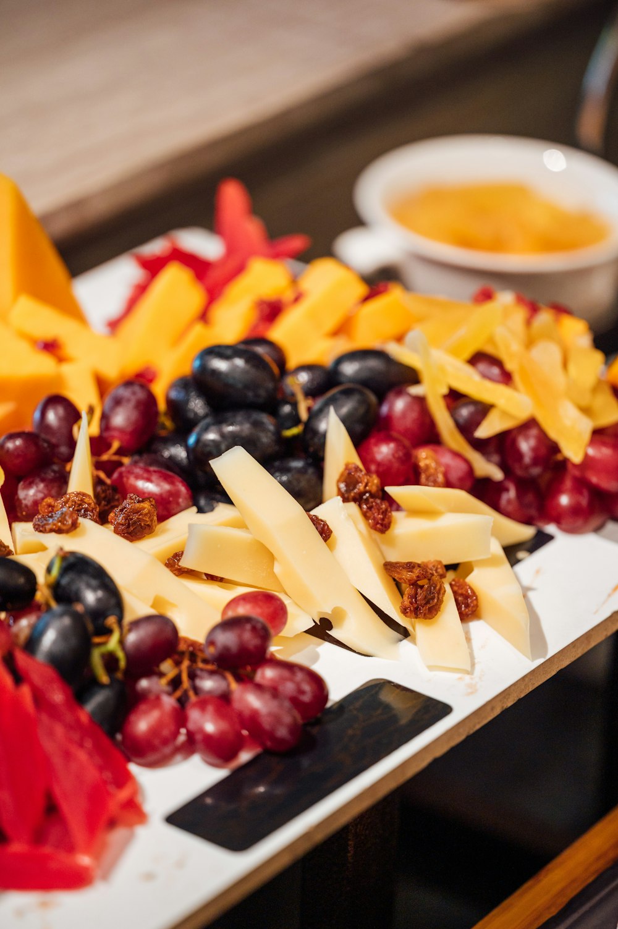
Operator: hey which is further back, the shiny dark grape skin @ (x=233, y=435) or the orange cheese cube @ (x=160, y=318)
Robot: My answer is the orange cheese cube.
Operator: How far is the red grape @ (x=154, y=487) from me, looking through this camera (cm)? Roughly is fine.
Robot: Around 40 centimetres.
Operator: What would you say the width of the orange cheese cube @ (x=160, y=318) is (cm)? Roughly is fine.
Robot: Best guess: 2 centimetres.
